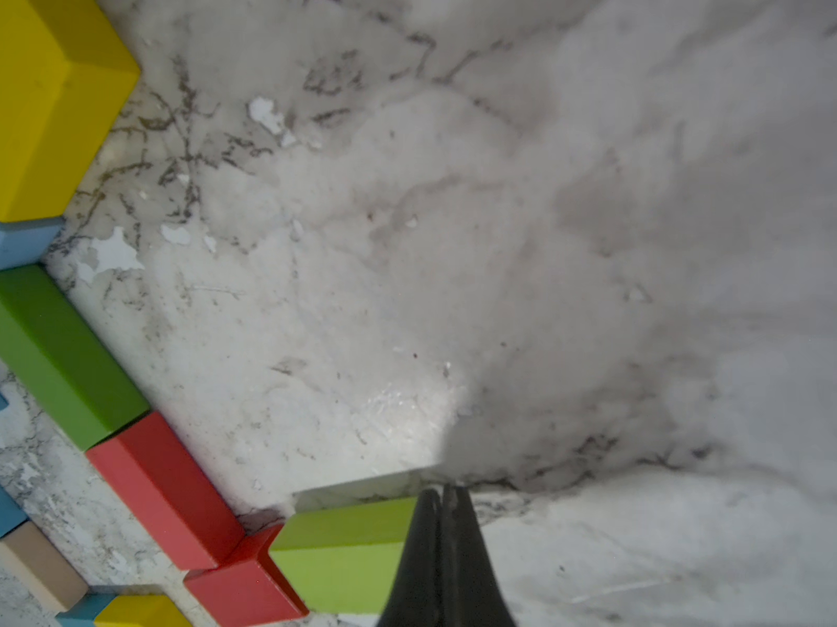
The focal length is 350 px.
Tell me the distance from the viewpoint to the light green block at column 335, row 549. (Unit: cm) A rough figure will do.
Approximately 11 centimetres
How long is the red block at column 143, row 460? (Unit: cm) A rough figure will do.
Approximately 6 centimetres
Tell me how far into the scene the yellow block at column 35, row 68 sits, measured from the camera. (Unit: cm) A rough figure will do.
Approximately 7 centimetres
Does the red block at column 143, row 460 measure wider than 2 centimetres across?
Yep
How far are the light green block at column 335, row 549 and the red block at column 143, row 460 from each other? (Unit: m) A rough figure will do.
Approximately 0.08 metres
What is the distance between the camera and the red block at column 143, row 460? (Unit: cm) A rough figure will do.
Approximately 13 centimetres
